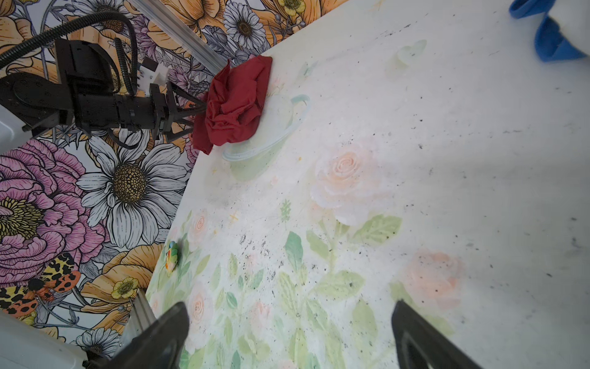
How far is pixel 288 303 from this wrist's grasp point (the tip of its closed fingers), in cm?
19.4

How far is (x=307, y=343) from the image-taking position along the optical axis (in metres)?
0.236

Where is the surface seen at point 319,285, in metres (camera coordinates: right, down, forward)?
(0.036, 0.104, 0.249)

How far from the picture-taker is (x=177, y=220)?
598 millimetres

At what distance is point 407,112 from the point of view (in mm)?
245

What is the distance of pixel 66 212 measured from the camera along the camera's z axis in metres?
0.506

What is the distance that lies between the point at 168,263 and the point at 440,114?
594mm

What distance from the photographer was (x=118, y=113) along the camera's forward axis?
36.7 centimetres

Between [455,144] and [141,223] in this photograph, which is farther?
[141,223]

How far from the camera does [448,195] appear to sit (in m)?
0.193

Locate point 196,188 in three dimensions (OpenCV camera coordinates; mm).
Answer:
(-266, -15, 585)

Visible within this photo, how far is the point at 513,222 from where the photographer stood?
16.0 cm

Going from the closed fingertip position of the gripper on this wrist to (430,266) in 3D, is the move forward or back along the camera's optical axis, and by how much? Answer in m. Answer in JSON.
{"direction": "forward", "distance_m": 0.091}

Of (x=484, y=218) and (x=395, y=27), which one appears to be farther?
(x=395, y=27)

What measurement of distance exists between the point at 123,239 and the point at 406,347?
730 millimetres

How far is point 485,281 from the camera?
160 millimetres

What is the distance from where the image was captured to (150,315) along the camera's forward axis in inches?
20.49

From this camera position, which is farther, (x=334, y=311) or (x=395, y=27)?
(x=395, y=27)

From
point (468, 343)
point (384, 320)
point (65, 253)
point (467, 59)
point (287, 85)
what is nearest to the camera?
point (468, 343)

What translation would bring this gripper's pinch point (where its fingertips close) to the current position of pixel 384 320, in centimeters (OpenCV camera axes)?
(9.1, 6.1, 10.0)

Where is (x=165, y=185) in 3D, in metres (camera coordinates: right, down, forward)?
(-0.395, -0.025, 0.655)

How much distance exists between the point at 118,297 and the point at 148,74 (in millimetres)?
571

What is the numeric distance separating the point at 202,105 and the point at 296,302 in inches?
16.31

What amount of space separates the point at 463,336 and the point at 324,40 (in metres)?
0.460

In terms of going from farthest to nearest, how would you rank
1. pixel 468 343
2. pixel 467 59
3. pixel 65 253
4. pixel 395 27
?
pixel 65 253, pixel 395 27, pixel 467 59, pixel 468 343

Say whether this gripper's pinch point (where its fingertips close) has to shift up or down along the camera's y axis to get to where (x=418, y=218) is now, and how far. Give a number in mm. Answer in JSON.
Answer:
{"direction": "up", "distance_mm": 28}

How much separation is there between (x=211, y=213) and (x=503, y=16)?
0.527 m
